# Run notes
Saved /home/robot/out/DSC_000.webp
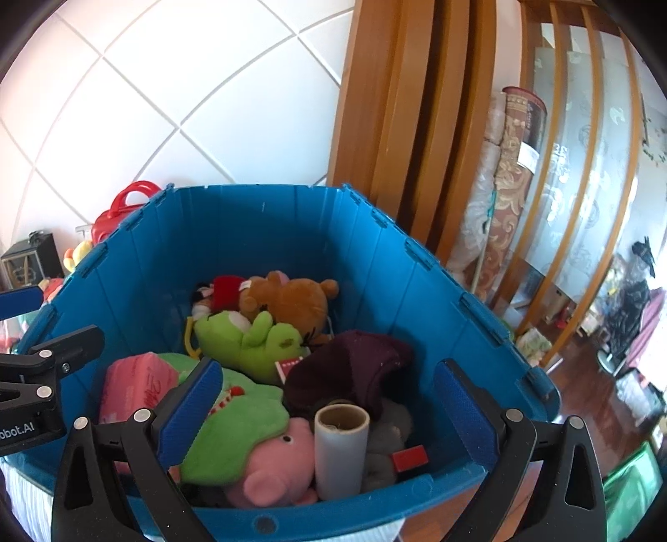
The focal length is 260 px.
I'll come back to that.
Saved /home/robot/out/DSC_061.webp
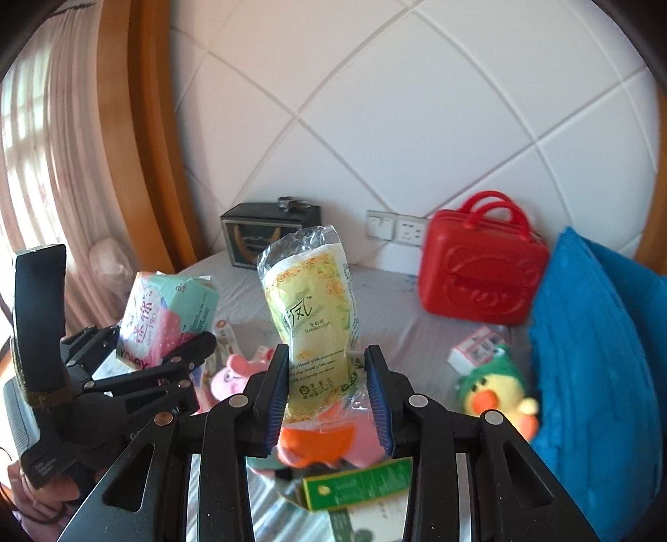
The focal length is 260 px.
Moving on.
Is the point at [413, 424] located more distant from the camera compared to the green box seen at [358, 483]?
No

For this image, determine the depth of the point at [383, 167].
The distance between the lens and the point at [383, 167] is 55.9 centimeters.

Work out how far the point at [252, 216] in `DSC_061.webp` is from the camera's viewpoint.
The range from the camera to the point at [252, 216] in `DSC_061.webp` is 64.7 centimeters.

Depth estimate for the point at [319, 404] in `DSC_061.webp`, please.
The point at [319, 404] in `DSC_061.webp` lies at roughly 9.8 centimeters from the camera.

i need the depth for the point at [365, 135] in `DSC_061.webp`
The estimated depth of the point at [365, 135] in `DSC_061.webp` from the camera is 52.5 centimeters.

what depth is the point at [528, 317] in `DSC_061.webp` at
The estimated depth of the point at [528, 317] in `DSC_061.webp` from the camera is 47.3 centimeters.

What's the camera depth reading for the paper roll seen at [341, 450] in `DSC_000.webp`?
In camera coordinates, the paper roll seen at [341, 450] in `DSC_000.webp` has a depth of 17.0 centimeters.

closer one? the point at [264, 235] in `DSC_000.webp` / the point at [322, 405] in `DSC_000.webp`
Comparing the point at [264, 235] in `DSC_000.webp` and the point at [322, 405] in `DSC_000.webp`, the smaller distance from the camera belongs to the point at [322, 405] in `DSC_000.webp`.

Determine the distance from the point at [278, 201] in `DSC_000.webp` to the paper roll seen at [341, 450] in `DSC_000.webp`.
Taking depth into account, the point at [278, 201] in `DSC_000.webp` and the paper roll seen at [341, 450] in `DSC_000.webp` are 48.2 centimeters apart.

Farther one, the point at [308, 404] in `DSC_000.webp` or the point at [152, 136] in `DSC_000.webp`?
Of the point at [308, 404] in `DSC_000.webp` and the point at [152, 136] in `DSC_000.webp`, the one farther from the camera is the point at [152, 136] in `DSC_000.webp`.

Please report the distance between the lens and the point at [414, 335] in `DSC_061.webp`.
From the lens, the point at [414, 335] in `DSC_061.webp` is about 52.9 centimeters away.

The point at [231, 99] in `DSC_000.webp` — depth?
The distance between the lens and the point at [231, 99] in `DSC_000.webp` is 51.2 centimeters.

